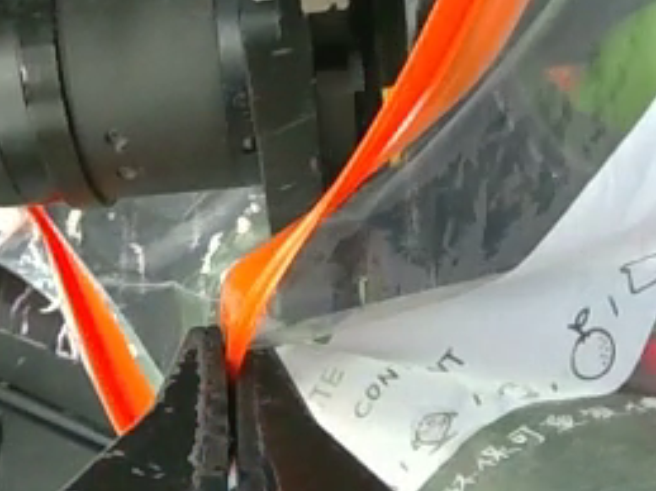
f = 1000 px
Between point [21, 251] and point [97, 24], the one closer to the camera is point [97, 24].
